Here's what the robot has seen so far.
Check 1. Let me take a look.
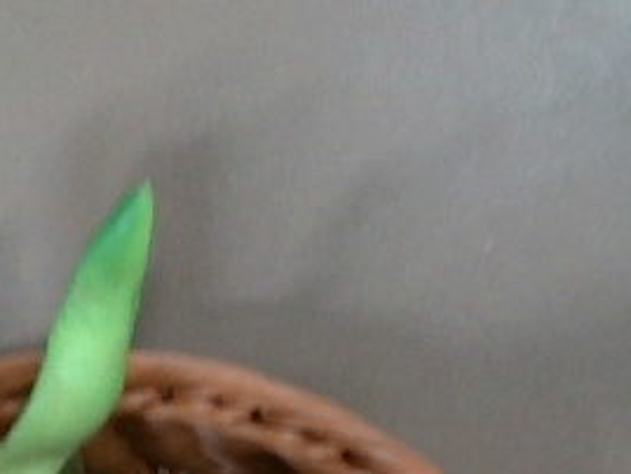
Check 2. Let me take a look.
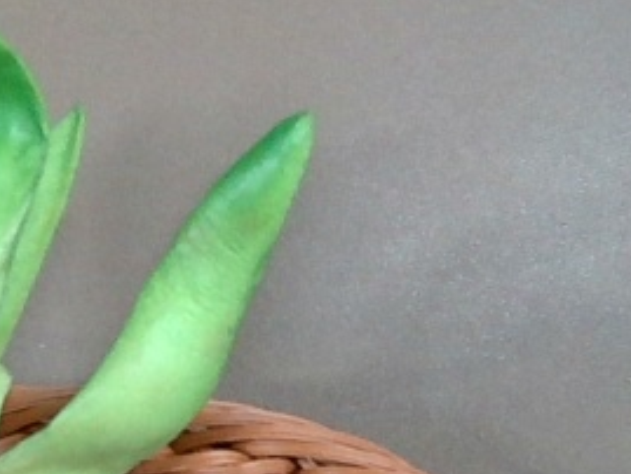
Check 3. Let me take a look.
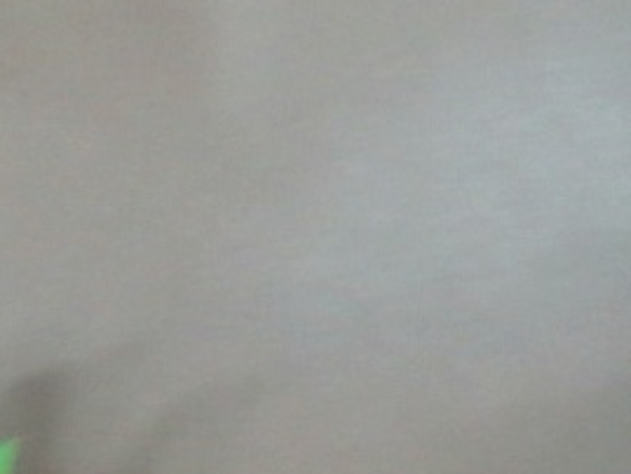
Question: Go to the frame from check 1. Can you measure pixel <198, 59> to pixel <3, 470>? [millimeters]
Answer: About 149 mm apart.

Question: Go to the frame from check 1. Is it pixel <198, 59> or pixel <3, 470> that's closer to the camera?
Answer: Pixel <3, 470> is closer.

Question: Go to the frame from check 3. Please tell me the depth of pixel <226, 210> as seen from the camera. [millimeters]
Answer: Looks like 399 mm.

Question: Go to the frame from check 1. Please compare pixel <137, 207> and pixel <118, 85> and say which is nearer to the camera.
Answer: Pixel <137, 207>, it seems.

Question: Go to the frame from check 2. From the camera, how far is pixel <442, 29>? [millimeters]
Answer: 258 mm or so.

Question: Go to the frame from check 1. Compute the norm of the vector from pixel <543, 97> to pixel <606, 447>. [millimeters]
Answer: Estimated: 112 mm.

